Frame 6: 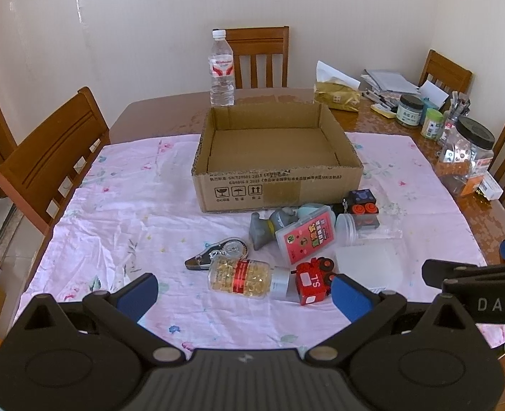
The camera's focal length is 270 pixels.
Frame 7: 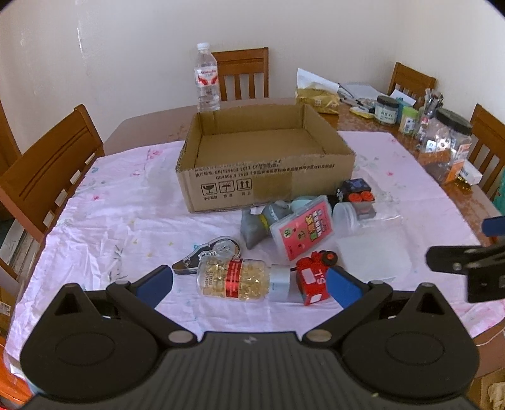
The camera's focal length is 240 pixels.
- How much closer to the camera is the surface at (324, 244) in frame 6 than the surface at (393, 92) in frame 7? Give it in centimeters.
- 83.2 centimetres.
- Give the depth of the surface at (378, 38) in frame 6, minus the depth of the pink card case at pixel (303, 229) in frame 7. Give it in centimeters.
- 93.0 centimetres.
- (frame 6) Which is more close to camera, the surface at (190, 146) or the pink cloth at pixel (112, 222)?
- The pink cloth at pixel (112, 222).
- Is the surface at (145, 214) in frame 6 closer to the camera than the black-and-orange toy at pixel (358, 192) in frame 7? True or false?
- False.
